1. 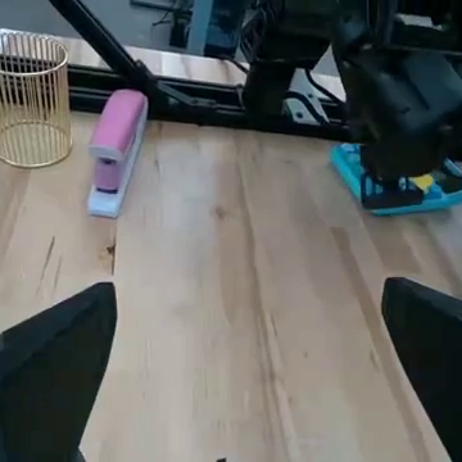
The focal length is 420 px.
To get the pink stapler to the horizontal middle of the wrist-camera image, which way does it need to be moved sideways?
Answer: Right.
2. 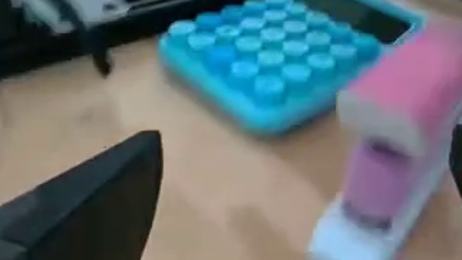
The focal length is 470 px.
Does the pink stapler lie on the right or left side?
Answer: Right.
